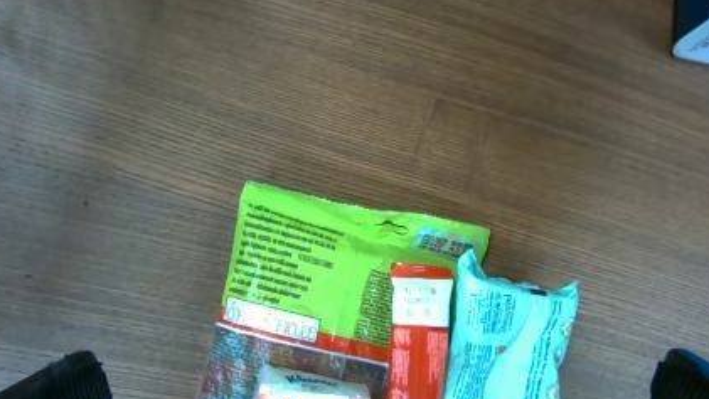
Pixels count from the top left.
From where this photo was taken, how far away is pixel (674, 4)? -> 36.1 centimetres
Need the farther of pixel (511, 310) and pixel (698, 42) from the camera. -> pixel (698, 42)
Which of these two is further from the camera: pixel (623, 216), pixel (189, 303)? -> pixel (623, 216)
